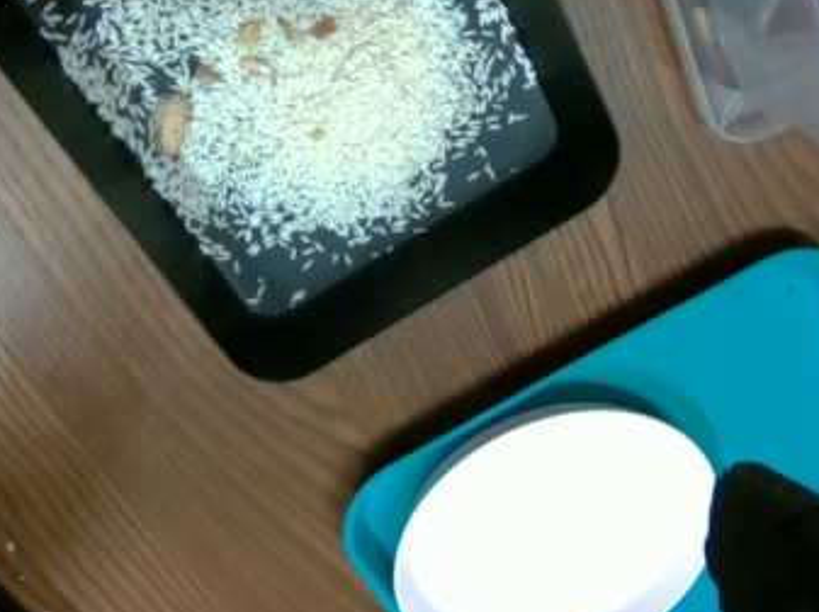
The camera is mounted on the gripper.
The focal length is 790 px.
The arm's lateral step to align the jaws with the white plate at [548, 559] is 0.121 m right.
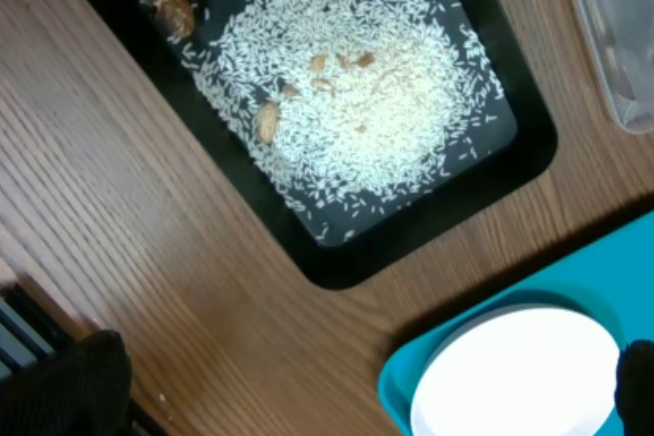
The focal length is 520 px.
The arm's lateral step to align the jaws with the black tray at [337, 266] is 0.028 m left.
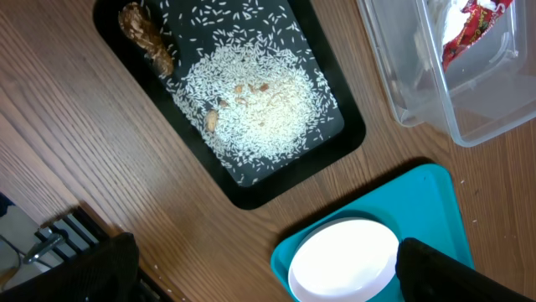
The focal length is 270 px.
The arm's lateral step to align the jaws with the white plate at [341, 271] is 0.121 m right.
